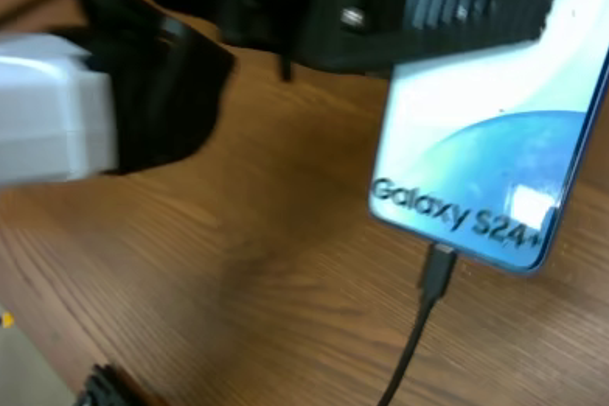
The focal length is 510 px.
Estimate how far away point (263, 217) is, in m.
0.495
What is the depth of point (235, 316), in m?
0.486
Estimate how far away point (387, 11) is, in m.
0.183
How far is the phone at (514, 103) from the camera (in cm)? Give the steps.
Physical span ≈ 6.8 cm
Endpoints: (405, 64), (590, 130)
Span in pixels = sqrt((590 - 405)^2 + (130 - 64)^2) = 196 px
Depth = focal length * physical span / span in pixels = 510 * 6.8 / 196 = 17.7 cm
